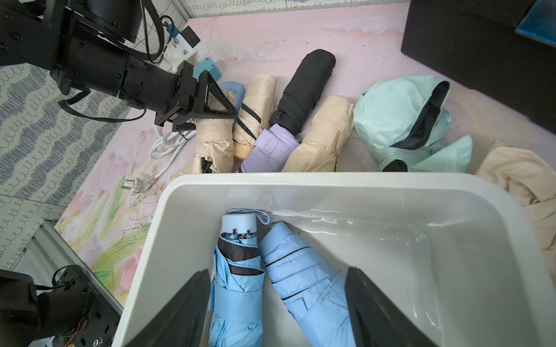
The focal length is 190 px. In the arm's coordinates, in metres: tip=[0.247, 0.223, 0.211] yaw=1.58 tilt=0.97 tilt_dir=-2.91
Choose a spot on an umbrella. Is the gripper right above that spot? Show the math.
Umbrella: at (307, 284)
Spot straight below the gripper: (316, 277)
Error right in the image ≈ -0.010 m
Error up in the image ≈ -0.007 m
Image right, in the arm's axes = (cos(yaw), sin(yaw)) = (cos(1.58), sin(1.58)) = (-0.009, 1.000)
Image up, in the arm's axes = (-sin(yaw), cos(yaw)) = (-1.000, -0.009)
Move = error right × image right + error up × image up = -0.010 × (-0.009, 1.000) + (-0.007) × (-1.000, -0.009) = (0.007, -0.010) m
Goal = tip + move = (0.247, 0.223) + (0.007, -0.010) = (0.254, 0.213) m
Length of the move = √(0.007² + (-0.010)²) = 0.012 m
Lined up (within 0.02 m)? 0.012 < 0.02, so yes
